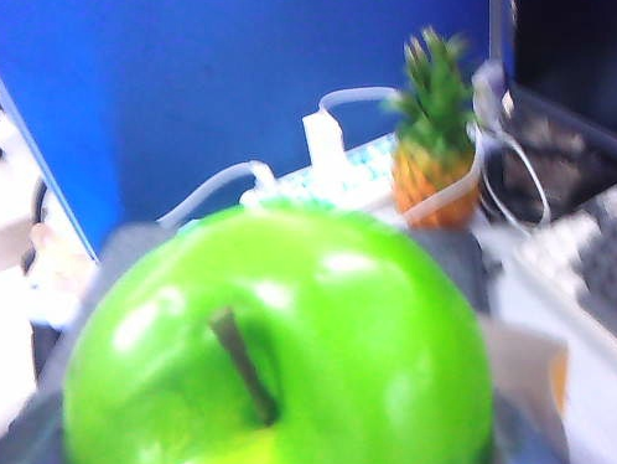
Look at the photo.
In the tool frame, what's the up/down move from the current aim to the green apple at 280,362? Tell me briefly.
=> Jog 1.7 cm up.
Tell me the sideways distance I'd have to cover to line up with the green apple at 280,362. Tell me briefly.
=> 0.2 cm right or so.
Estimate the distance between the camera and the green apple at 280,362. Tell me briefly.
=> 8.1 cm, roughly.
